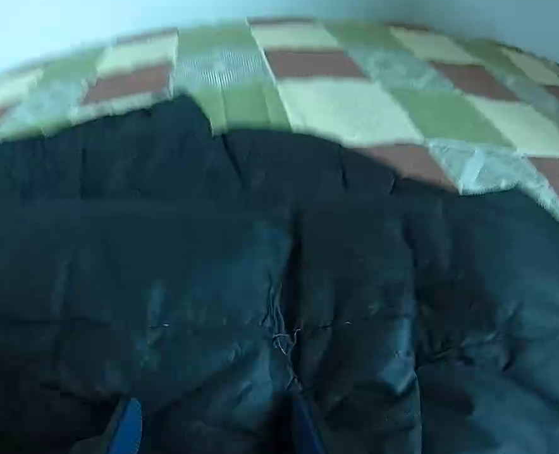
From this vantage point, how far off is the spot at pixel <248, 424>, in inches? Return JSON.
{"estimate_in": 4.0}
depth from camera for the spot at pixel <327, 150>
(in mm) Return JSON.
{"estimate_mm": 227}
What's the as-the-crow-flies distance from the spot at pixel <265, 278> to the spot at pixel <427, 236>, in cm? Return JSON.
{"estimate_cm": 6.8}
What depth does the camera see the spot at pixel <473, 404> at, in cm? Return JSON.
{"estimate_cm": 10.7}
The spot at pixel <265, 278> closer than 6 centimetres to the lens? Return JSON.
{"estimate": false}
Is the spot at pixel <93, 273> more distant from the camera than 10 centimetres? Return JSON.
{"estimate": true}
